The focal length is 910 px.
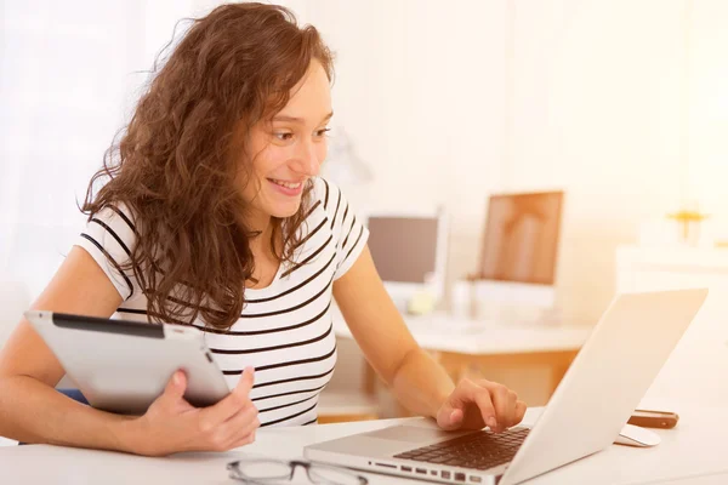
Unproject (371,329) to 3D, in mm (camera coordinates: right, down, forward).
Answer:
(15, 166, 1743)

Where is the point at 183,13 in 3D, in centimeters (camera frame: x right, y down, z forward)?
(-78, -99, 396)

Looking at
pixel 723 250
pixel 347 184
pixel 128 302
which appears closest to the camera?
pixel 128 302

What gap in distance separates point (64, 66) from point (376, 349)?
2484mm

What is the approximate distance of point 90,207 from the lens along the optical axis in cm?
149

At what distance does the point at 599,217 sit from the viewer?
3525mm

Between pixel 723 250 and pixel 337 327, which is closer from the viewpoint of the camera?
pixel 723 250

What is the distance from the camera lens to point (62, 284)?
1343 mm

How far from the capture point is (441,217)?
3674mm

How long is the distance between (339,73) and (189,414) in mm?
3514

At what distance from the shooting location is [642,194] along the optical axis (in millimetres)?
3396

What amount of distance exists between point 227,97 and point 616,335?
0.79m

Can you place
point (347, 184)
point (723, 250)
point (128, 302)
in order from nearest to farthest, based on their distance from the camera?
point (128, 302)
point (723, 250)
point (347, 184)

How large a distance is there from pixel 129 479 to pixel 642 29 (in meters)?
2.93

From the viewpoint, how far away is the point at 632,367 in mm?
1087

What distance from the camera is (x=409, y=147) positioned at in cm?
427

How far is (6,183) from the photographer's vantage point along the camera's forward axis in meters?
3.57

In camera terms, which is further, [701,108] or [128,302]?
[701,108]

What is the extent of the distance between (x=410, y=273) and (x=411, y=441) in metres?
2.62

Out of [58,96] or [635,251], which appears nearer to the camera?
[635,251]

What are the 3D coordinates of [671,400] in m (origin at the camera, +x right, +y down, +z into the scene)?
(0.57, 0.29, 1.67)

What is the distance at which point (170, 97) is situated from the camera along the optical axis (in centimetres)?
155

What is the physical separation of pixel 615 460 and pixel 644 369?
0.41 ft
